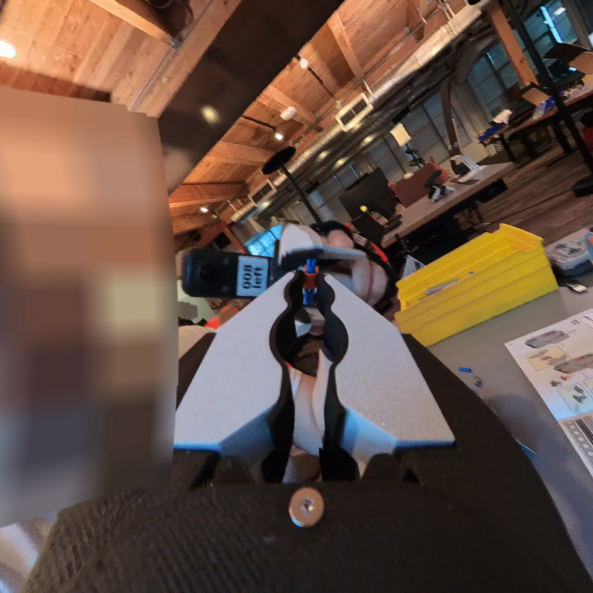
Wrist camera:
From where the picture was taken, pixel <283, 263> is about 8.8 in away.
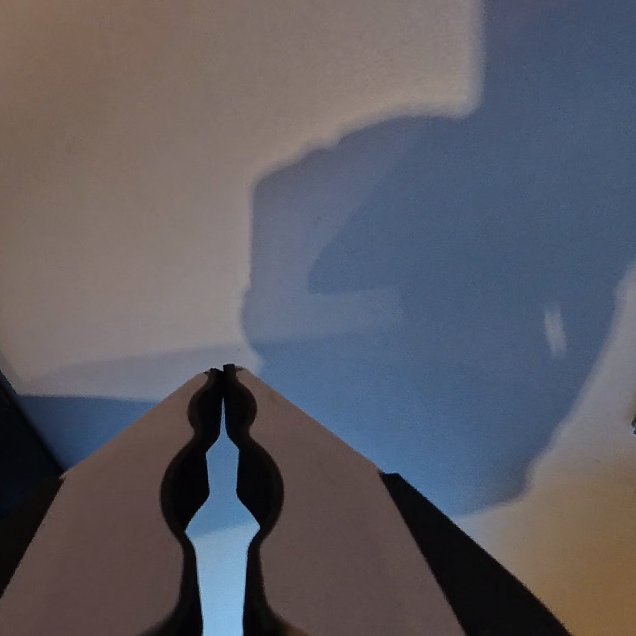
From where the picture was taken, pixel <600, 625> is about 7.7 in away.
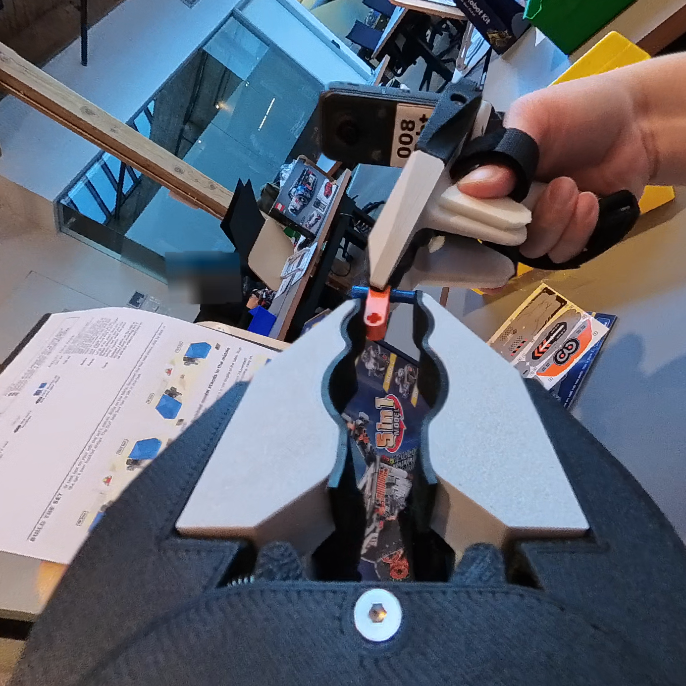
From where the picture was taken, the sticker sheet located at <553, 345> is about 16.6 in away.
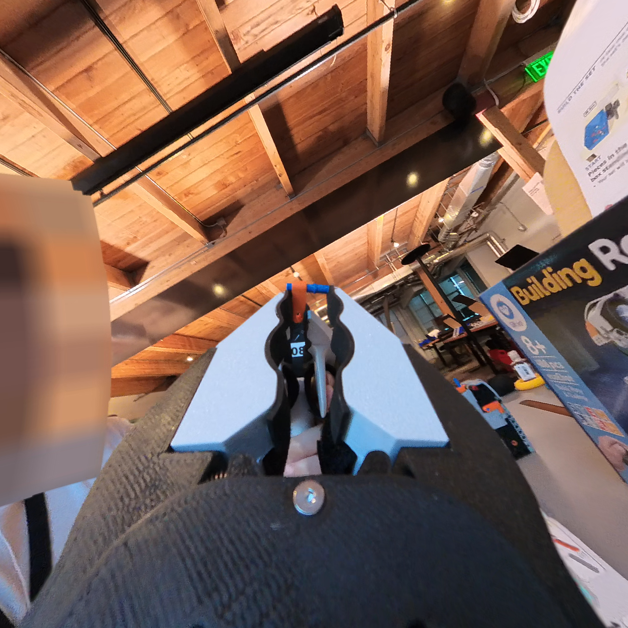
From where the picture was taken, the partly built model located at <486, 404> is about 15.8 in away.
